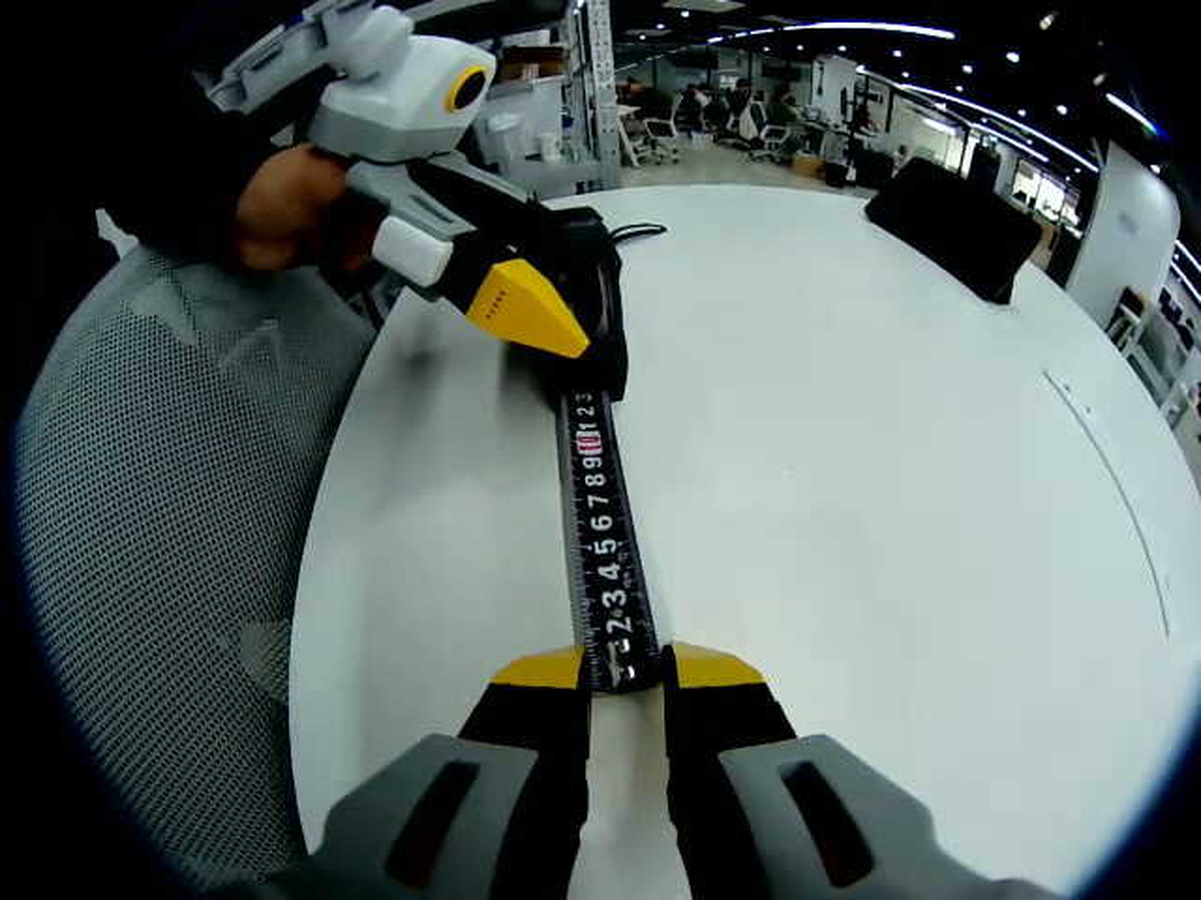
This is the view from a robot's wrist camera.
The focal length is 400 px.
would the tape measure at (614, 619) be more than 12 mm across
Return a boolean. True
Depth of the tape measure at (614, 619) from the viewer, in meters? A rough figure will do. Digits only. 0.12
